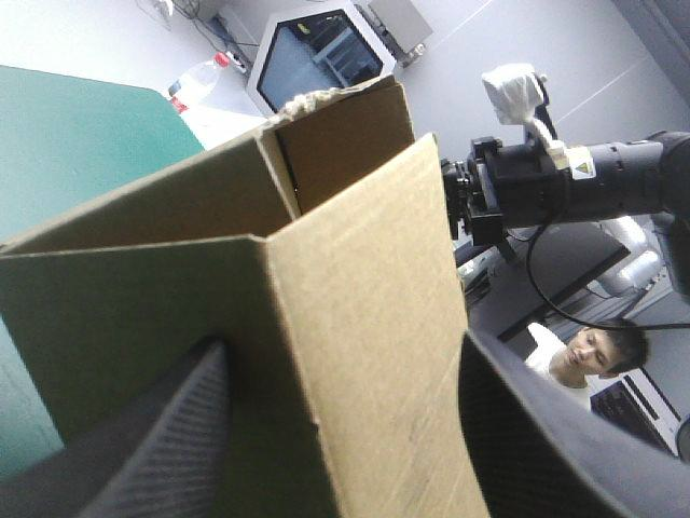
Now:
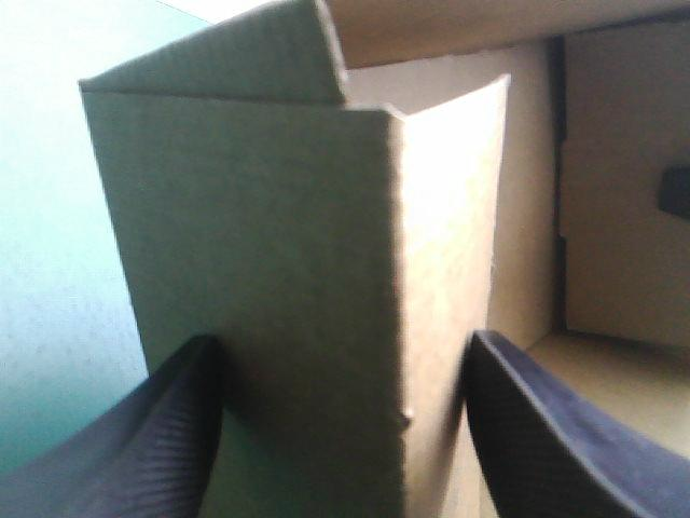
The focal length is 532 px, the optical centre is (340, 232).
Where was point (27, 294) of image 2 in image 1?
out of view
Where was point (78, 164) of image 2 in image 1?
out of view
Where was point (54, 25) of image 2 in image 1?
out of view
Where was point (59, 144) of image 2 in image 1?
out of view
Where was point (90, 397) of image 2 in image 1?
out of view
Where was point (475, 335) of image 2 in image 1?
on the gripper
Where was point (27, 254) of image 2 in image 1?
out of view
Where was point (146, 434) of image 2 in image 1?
on the gripper
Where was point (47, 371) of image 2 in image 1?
out of view
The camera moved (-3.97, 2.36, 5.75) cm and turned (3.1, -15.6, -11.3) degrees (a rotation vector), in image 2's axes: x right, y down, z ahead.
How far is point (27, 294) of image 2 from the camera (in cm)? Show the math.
In image 1: out of view, so can't triangulate
Depth ≈ 26.4 cm
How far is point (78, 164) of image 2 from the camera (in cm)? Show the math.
In image 1: out of view, so can't triangulate
Depth ≈ 32.2 cm
